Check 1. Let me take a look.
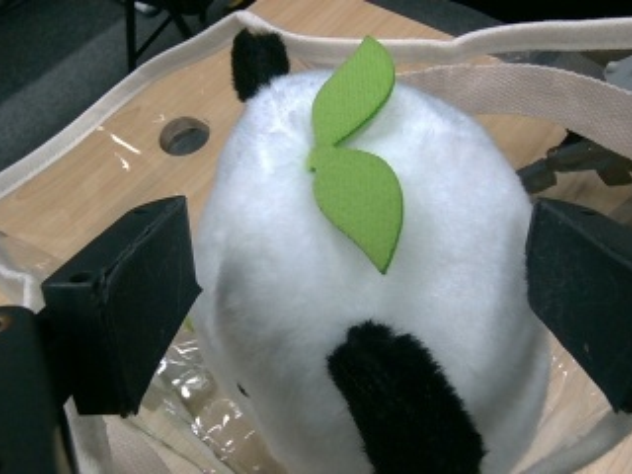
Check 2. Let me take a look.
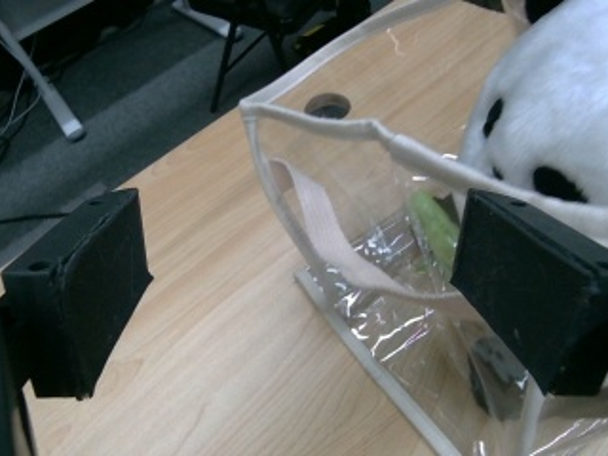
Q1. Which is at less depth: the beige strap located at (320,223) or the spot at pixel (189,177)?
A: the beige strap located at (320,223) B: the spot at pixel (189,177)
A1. A

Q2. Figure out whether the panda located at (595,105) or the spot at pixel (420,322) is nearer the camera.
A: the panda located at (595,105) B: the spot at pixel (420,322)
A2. A

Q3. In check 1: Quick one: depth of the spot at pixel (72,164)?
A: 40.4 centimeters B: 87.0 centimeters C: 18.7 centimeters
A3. A

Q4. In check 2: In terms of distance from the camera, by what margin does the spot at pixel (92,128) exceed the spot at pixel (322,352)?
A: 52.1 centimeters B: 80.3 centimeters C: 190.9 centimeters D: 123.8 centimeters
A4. D

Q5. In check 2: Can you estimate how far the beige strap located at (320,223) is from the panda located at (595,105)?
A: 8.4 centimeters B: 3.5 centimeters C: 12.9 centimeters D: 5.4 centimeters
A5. C

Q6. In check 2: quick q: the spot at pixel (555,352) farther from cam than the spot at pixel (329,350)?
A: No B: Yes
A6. A

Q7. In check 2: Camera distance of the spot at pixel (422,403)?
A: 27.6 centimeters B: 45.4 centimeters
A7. A

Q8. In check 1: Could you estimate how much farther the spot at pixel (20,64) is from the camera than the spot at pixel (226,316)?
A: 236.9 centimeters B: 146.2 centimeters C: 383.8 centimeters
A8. B

